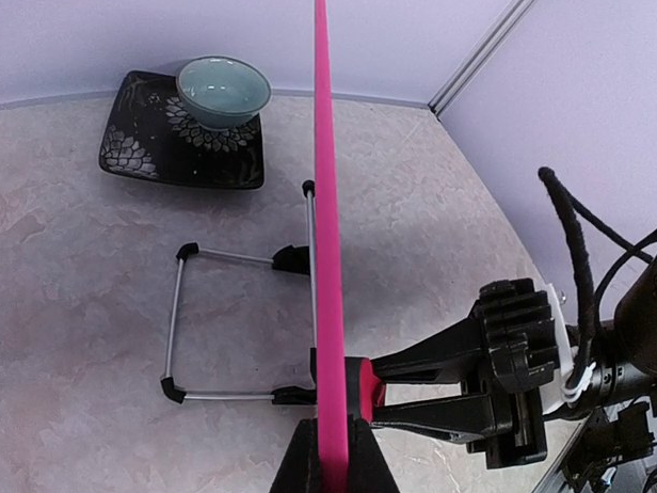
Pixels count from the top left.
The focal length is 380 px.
Q: Locate the pale green bowl with one point. Not visible? Then just say "absent".
A: (x=223, y=90)
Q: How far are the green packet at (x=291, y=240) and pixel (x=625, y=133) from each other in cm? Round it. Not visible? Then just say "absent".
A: absent
Q: What is the Euclidean distance between pixel (x=401, y=213) and pixel (x=138, y=148) in cm? Round it.
A: around 37 centimeters
